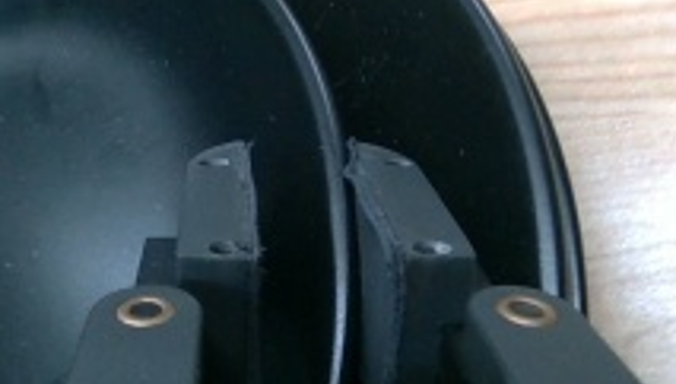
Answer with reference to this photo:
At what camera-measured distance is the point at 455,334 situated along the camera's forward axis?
74 millimetres

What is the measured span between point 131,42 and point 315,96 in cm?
7.9

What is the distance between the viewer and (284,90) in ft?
0.372

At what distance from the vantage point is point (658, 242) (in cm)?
12.0

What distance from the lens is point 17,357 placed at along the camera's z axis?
140mm

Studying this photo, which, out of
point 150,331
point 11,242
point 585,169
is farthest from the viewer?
point 11,242

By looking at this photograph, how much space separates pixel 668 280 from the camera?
0.117m

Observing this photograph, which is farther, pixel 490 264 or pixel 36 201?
pixel 36 201

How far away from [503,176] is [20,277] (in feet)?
0.378

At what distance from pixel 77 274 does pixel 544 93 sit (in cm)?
10.4

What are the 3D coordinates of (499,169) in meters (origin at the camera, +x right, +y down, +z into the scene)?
(0.020, -0.003, 0.089)

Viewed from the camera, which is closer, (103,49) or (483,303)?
(483,303)

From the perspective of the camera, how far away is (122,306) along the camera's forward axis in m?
0.067

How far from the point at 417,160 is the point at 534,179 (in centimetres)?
1.7

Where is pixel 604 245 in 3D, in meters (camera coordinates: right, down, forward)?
(0.044, 0.009, 0.124)

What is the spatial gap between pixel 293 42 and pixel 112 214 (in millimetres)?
64

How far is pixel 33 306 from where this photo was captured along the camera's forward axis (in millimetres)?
146

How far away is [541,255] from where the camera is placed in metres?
0.085

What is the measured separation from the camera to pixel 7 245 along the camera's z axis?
0.515 feet

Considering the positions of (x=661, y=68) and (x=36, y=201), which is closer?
(x=661, y=68)

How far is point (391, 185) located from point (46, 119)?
115mm

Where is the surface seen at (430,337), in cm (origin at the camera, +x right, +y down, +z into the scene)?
(0.9, 1.6, 7.7)

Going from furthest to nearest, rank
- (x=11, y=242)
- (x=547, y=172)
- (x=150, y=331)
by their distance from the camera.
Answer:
(x=11, y=242), (x=547, y=172), (x=150, y=331)
